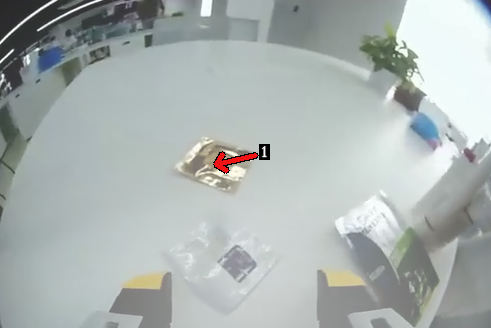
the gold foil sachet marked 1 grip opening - 6.7 cm.
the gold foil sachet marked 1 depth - 18.7 cm.
